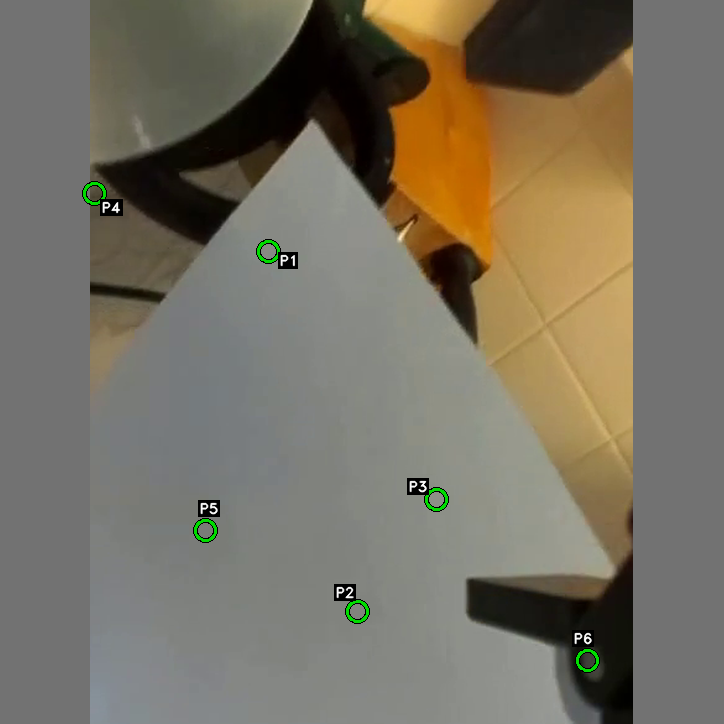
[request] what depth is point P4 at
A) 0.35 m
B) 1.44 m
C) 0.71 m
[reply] C
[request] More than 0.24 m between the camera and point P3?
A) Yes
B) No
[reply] A
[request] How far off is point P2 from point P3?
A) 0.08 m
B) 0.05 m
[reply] A
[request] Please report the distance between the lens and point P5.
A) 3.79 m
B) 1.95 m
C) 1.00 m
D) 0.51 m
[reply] D
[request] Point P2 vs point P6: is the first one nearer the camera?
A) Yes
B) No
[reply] B
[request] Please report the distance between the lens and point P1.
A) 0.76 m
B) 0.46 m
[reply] B
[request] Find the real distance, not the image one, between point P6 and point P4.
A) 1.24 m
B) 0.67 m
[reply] B
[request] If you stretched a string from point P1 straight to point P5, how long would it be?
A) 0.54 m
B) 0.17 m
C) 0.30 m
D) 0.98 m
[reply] B
